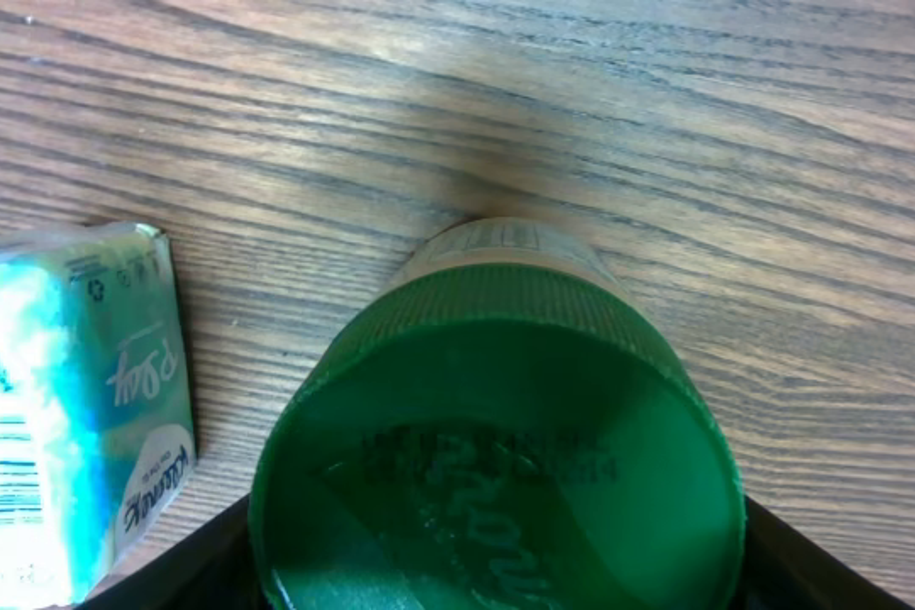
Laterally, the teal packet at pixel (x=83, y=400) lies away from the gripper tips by 87 mm to the left.
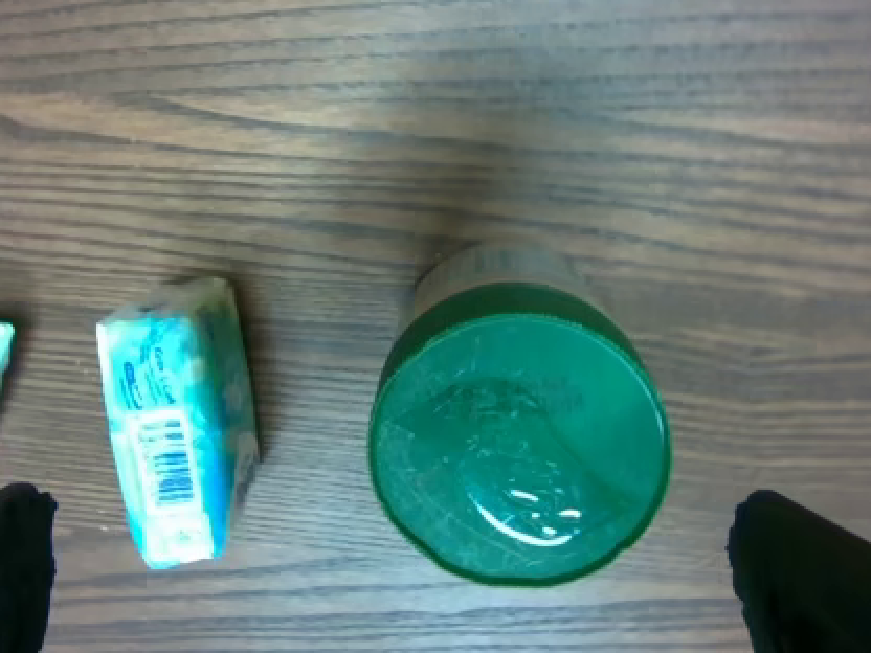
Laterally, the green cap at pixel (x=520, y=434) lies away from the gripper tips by 22 mm to the right.
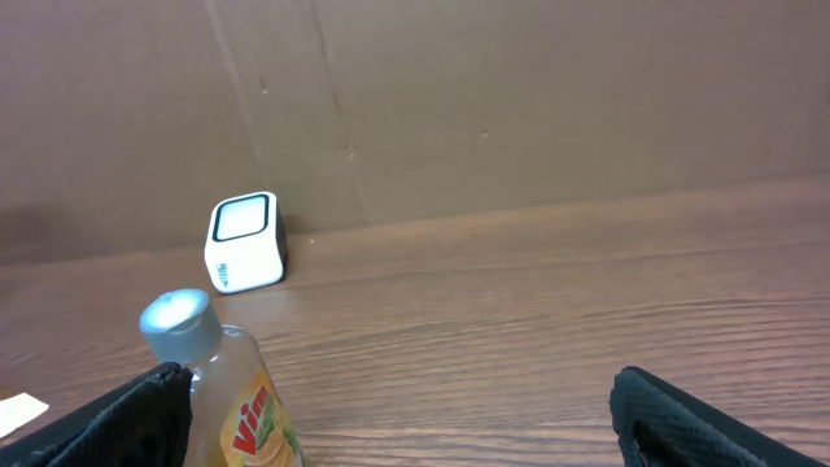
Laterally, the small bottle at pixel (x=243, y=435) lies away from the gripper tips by 85 mm to the left.
